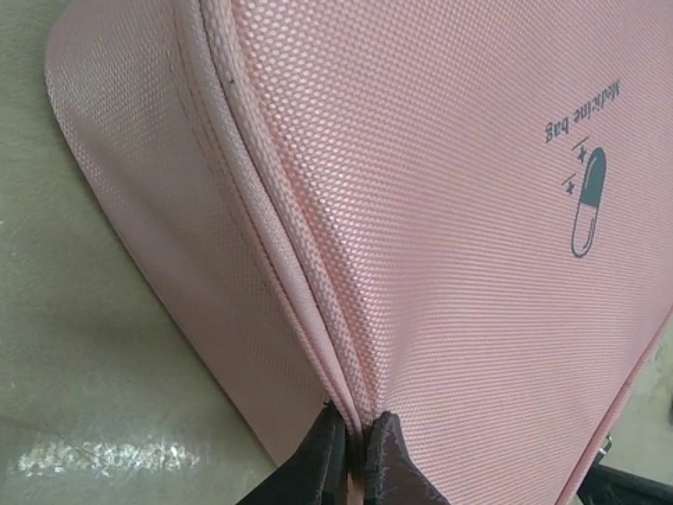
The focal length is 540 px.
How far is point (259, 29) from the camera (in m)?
0.10
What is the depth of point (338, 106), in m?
0.11
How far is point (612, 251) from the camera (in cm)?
21.6
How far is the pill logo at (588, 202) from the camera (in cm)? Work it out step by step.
Physical span: about 4.0 cm
Edges: (578, 258), (600, 147)
Span in the image = sqrt((600 - 578)^2 + (258 - 147)^2) = 113 px
Distance = focal length * physical span / span in the image = 540 * 4.0 / 113 = 19.1 cm
